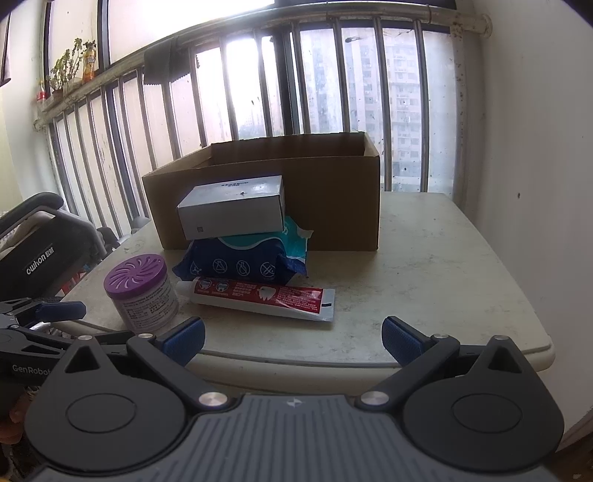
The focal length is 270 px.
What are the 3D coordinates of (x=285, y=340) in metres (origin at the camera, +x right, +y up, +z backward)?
(-0.015, -0.075, -0.230)

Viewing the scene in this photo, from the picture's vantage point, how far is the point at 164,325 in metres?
0.247

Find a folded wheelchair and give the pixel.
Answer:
[41,252]

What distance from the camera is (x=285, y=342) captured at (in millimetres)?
228

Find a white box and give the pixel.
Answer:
[232, 211]

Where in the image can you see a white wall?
(537,148)

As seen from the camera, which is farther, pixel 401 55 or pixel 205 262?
pixel 401 55

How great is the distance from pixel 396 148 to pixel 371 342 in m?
1.051

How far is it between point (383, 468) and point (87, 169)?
5.457 feet

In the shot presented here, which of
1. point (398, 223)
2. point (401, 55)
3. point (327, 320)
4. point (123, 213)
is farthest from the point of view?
point (123, 213)

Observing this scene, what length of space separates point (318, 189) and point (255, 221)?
0.095 metres

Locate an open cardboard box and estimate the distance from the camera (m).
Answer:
(334, 197), 0.319 m

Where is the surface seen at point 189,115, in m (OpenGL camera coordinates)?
(-0.448, 0.550, -0.918)

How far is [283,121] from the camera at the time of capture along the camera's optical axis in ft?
3.317

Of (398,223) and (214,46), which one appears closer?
(398,223)

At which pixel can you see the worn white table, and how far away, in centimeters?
[445,282], 28.2 centimeters

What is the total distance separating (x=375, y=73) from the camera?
2.940 ft

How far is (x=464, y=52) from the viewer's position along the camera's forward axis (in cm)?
80.6

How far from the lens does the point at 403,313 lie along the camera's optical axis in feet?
0.816

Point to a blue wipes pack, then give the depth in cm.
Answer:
(245, 261), 27.0 cm

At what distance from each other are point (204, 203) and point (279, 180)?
85mm

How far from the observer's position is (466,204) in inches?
45.03

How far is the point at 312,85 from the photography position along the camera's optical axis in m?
0.940
